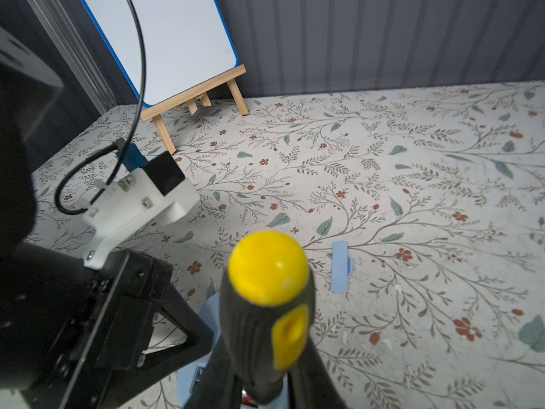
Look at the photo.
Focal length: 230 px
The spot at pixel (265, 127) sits 49.6 centimeters from the camera.
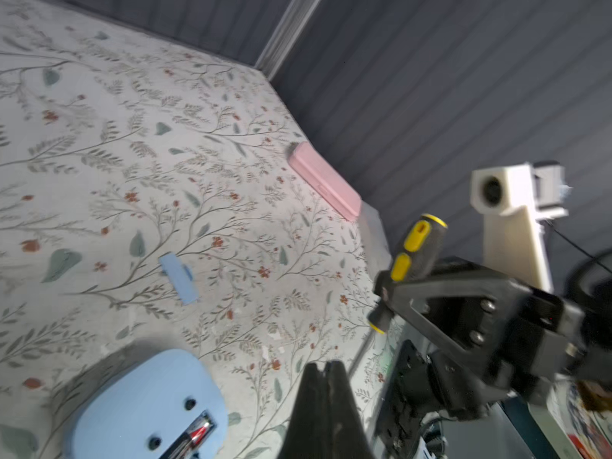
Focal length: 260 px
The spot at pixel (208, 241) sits 33.8 centimeters from the camera.
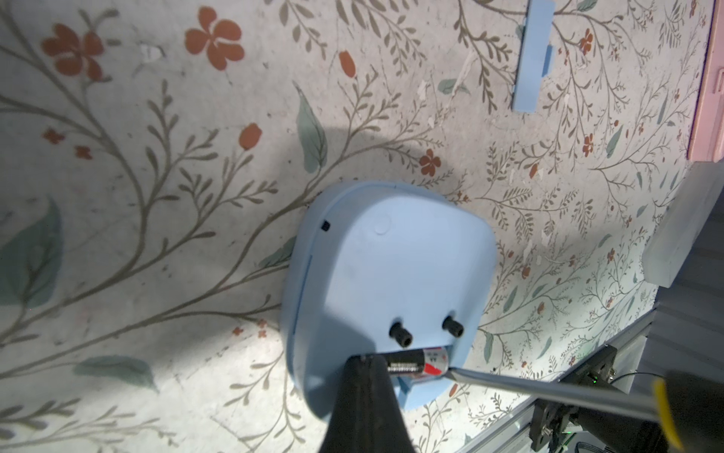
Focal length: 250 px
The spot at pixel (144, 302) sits 8.8 centimeters from the camera.
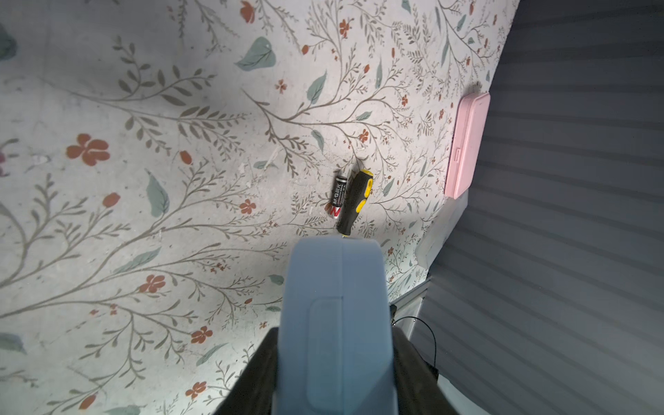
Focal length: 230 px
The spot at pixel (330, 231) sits 29.7 centimeters from the camera.
